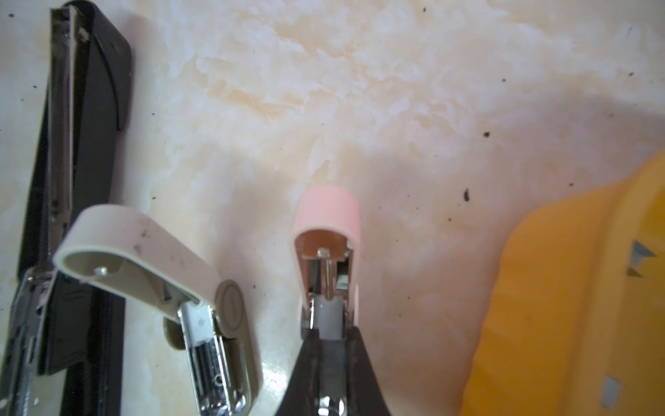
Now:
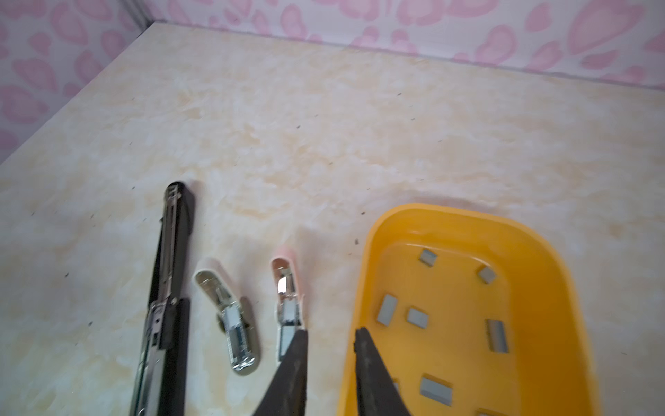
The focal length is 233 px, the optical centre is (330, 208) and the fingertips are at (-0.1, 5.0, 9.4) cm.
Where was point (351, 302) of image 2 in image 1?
[447, 320]
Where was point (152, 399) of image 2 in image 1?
out of view
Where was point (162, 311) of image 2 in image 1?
[49, 290]
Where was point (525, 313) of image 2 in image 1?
out of view
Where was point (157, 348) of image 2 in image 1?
[35, 372]
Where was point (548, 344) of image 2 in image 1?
out of view
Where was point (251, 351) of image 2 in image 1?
[239, 385]
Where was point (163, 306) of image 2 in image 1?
[51, 280]
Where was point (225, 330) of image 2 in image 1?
[184, 345]
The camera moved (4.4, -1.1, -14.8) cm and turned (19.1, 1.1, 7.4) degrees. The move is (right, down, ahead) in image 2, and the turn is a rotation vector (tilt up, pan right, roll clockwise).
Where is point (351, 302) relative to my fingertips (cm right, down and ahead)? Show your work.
In image 1: (447, 320)
Lens distortion: small
Corrected for the turn = (447, 320) rotated by (-19.1, -1.1, -7.4) degrees = (492, 414)
Shift in x = 492 - 351 = 141 px
Pixels from centre = 492 - 330 = 162 px
Depth = (focal length * move right - pixels from centre * move ahead) / shift = (233 * 4.4 - 162 * (-14.8)) / 141 = (1025.2 - (-2397.6)) / 141 = 3422.8 / 141 = 24.3 cm
Right of the camera ≈ 2.2 cm
Down from the camera ≈ 9.2 cm
From the fingertips = (right, down, depth) - fingertips = (2.2, 9.2, 24.3) - (-0.1, 5.0, 9.4) = (2.3, 4.2, 14.9) cm
Would closing now pinch that exact spot? no
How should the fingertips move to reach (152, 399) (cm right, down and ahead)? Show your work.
In image 1: out of view, so can't triangulate
Depth ≈ 20.1 cm
Right of the camera ≈ -15.4 cm
Down from the camera ≈ 15.5 cm
From the fingertips = (right, down, depth) - fingertips = (-15.4, 15.5, 20.1) - (-0.1, 5.0, 9.4) = (-15.3, 10.5, 10.7) cm
Would closing now pinch that exact spot? no
